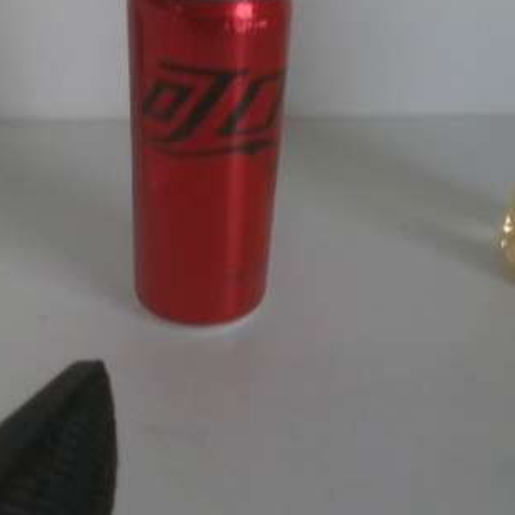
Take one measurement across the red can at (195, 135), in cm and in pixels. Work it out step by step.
Physical span ≈ 5.6 cm
Endpoints: (132, 135), (279, 135)
Span in pixels = 279 − 132 = 147 px
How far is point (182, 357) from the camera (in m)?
0.308
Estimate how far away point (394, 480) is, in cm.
26.6
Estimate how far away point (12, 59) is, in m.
0.463
